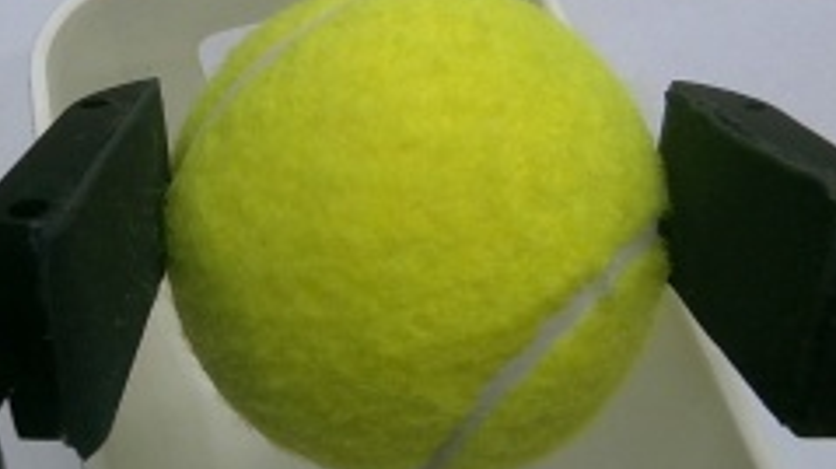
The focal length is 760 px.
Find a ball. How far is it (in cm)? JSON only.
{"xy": [418, 222], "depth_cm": 8.7}
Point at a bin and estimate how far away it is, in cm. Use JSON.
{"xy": [152, 8], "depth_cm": 16.1}
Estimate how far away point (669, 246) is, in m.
0.10
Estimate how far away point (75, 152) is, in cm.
8.8
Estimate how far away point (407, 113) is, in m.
0.09
